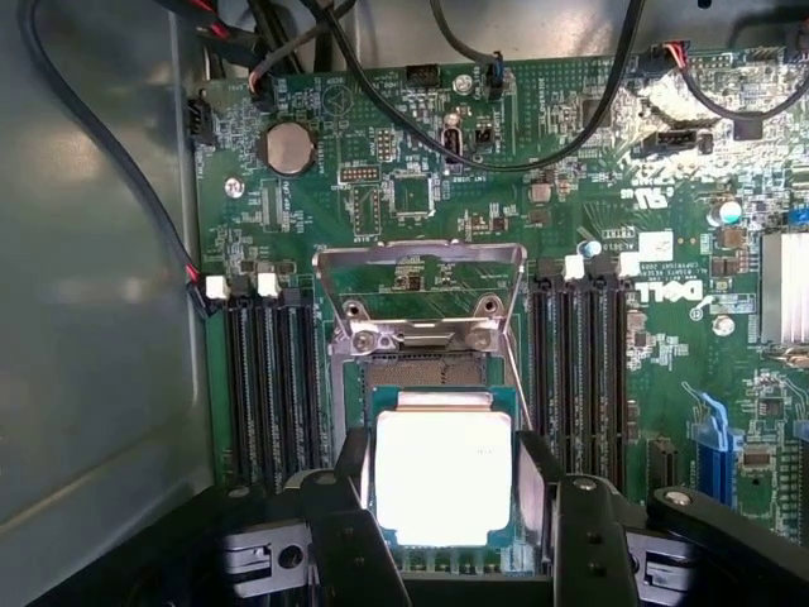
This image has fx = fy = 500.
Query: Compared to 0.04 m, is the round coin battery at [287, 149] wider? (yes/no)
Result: no
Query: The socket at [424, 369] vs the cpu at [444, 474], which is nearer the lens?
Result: the cpu
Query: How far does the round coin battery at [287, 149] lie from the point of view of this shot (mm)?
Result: about 198 mm
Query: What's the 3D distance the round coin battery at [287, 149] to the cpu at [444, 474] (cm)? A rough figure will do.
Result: about 14 cm
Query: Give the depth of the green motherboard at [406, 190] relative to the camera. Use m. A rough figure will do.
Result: about 0.20 m
